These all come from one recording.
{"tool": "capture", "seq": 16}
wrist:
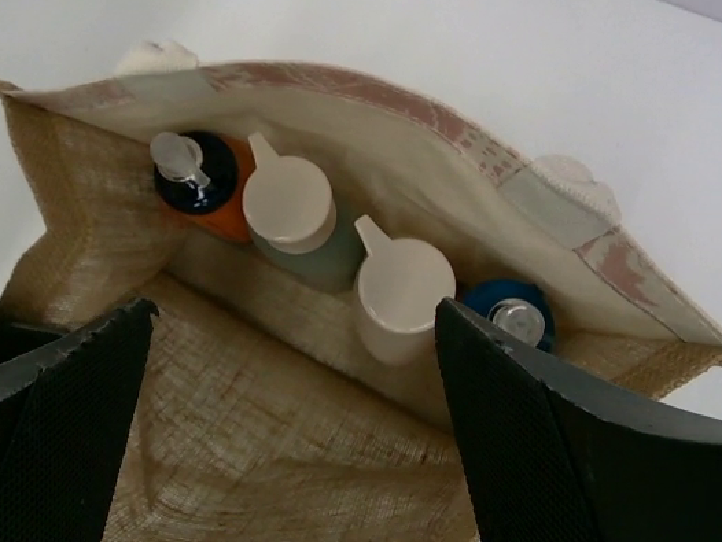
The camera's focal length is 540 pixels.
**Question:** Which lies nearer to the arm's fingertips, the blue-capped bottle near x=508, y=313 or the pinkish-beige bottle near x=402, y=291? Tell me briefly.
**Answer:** Nearer: the pinkish-beige bottle

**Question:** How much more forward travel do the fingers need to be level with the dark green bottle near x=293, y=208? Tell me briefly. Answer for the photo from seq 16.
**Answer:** About 11.3 centimeters along the axis.

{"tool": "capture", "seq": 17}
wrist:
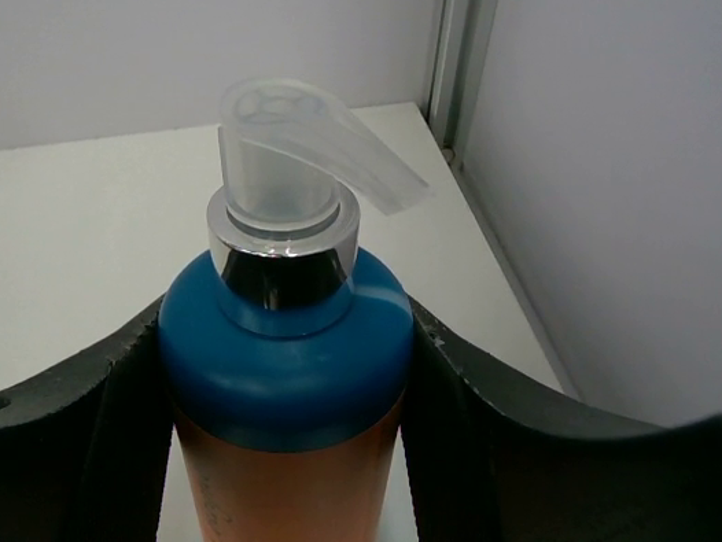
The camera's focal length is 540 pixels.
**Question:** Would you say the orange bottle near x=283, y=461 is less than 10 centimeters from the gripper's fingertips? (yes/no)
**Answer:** yes

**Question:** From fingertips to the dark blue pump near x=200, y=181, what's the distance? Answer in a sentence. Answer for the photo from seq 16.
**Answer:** The dark blue pump near x=200, y=181 is 20.1 centimeters away.

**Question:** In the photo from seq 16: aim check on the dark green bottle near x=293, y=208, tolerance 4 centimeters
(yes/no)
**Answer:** no

